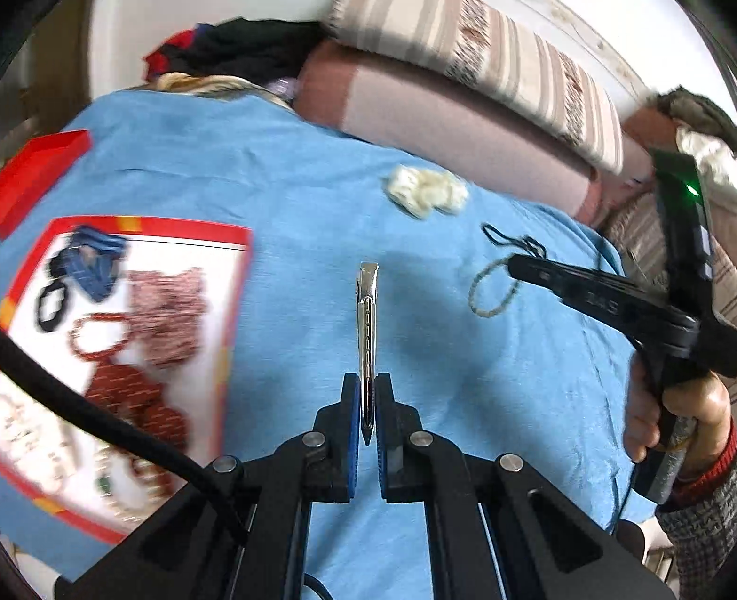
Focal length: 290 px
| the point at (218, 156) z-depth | 32.2 centimeters |
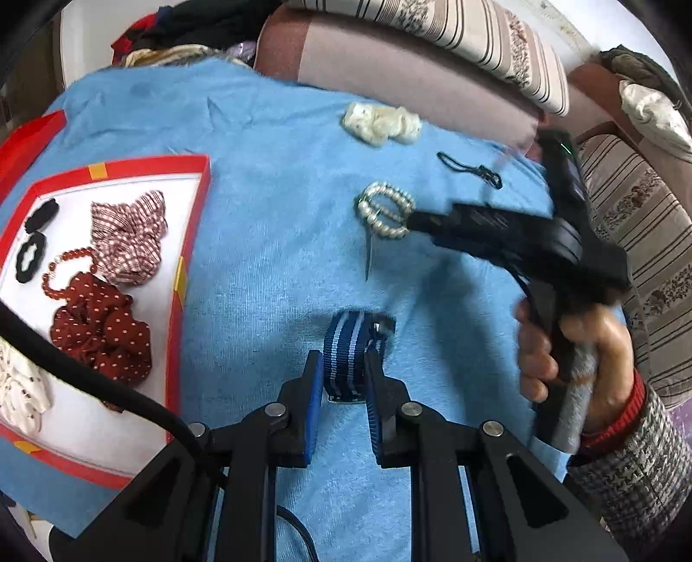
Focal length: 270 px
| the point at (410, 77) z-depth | 41.7 centimeters |
